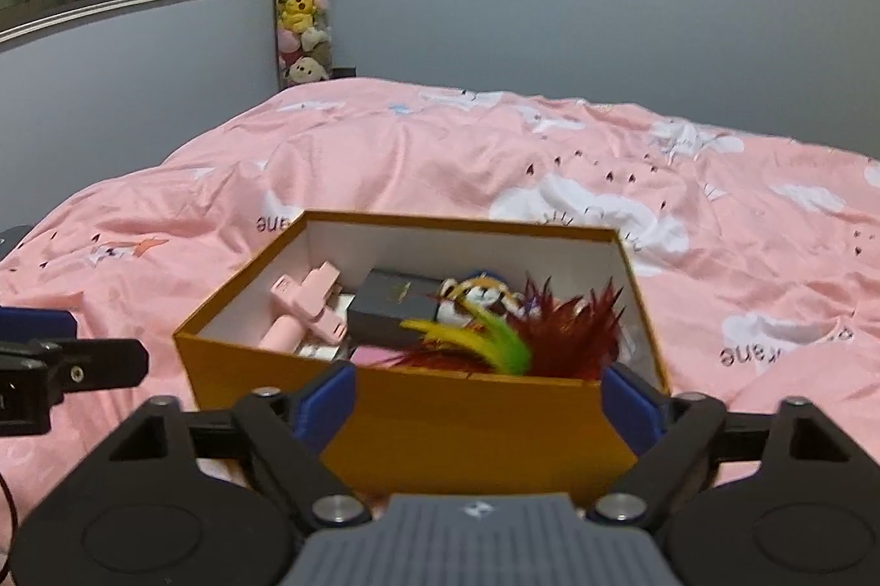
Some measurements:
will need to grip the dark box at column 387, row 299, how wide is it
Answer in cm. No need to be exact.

7 centimeters, roughly.

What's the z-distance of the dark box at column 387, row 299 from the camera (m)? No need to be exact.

That's 0.41 meters.

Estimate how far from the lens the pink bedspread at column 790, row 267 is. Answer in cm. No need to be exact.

About 51 centimeters from the camera.

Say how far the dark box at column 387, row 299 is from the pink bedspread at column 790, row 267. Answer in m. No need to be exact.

I get 0.48 meters.

